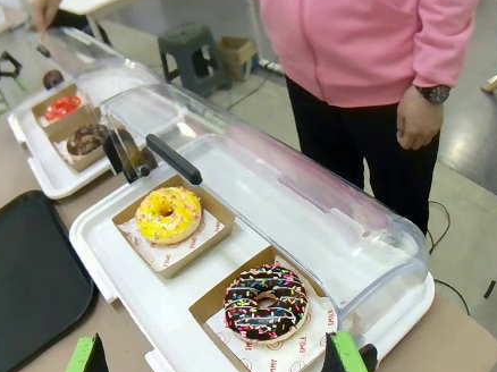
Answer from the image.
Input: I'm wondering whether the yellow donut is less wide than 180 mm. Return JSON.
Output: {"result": true}
